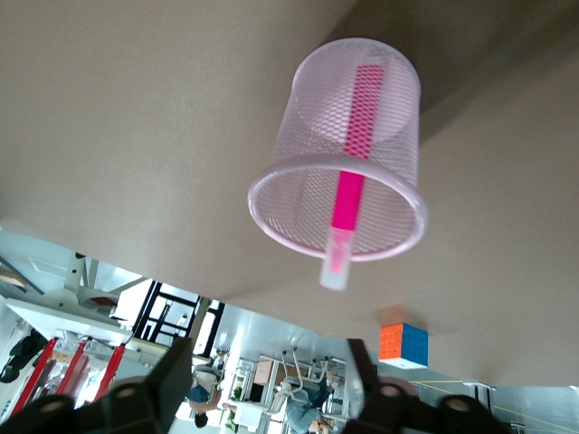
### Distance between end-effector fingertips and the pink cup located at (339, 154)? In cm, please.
My estimate: 9.7 cm.

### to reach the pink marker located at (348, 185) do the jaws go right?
Yes

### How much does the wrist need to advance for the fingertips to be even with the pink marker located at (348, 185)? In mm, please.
Approx. 48 mm.

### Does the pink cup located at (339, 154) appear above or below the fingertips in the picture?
In the picture, the pink cup located at (339, 154) is above the fingertips.

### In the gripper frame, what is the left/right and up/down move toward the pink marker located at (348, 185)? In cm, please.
Move 4.3 cm right and 7.9 cm up.

